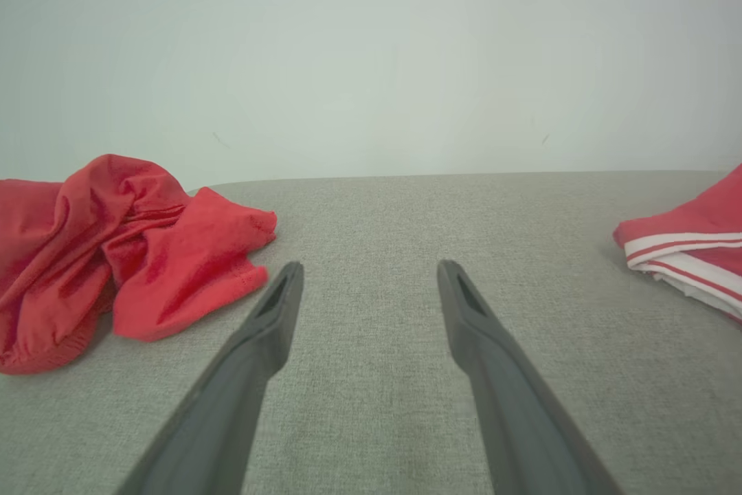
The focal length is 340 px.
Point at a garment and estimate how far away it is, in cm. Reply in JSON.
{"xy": [86, 246], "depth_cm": 22.8}
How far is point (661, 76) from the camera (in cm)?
51.5
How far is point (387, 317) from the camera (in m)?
0.233
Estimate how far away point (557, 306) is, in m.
0.230
